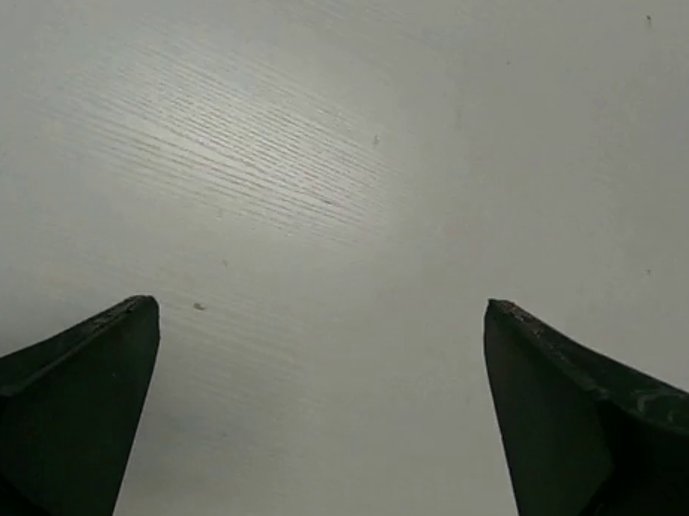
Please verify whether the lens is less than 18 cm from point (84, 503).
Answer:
yep
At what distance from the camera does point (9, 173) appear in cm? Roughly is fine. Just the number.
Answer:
31
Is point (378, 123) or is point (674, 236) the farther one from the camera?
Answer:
point (674, 236)
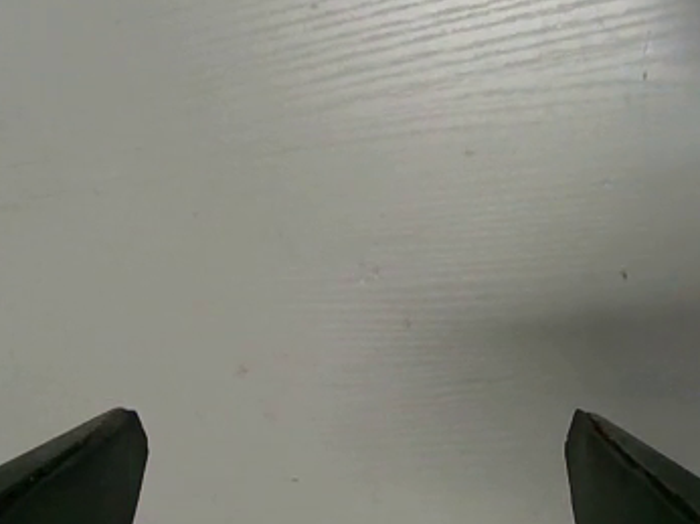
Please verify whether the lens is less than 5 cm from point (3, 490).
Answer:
nope
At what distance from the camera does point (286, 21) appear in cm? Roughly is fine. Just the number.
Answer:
29
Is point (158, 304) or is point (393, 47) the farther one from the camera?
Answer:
point (158, 304)
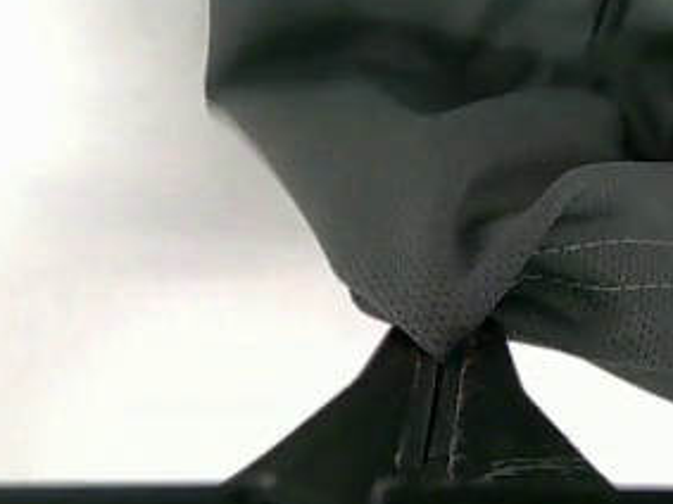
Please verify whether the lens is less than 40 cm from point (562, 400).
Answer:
yep
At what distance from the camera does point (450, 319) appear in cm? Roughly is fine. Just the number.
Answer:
13
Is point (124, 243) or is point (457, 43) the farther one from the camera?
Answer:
point (124, 243)
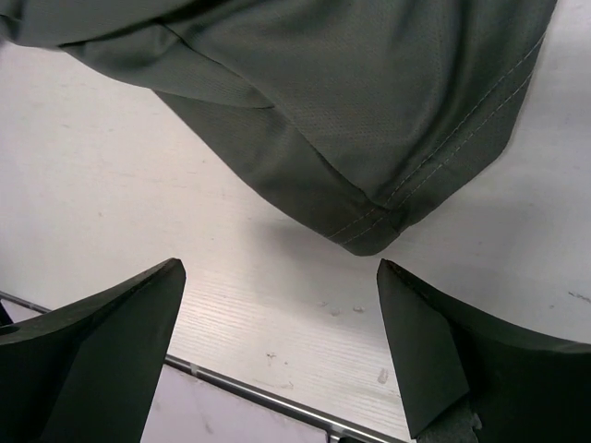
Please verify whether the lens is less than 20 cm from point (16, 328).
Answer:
yep
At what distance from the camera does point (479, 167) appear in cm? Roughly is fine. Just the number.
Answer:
14
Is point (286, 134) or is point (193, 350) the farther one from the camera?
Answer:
point (193, 350)
